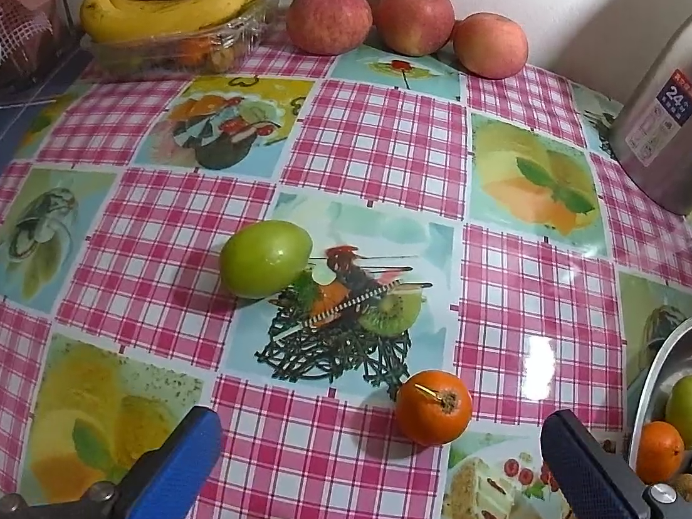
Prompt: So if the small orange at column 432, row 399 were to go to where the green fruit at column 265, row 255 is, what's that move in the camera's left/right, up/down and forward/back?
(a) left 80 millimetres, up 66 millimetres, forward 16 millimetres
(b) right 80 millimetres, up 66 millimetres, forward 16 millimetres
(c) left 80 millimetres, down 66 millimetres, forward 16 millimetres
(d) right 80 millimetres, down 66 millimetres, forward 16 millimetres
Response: (a) left 80 millimetres, up 66 millimetres, forward 16 millimetres

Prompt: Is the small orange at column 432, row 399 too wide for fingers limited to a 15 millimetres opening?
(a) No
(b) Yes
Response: (b) Yes

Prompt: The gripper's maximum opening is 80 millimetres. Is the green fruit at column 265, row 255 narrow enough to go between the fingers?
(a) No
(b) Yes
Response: (b) Yes

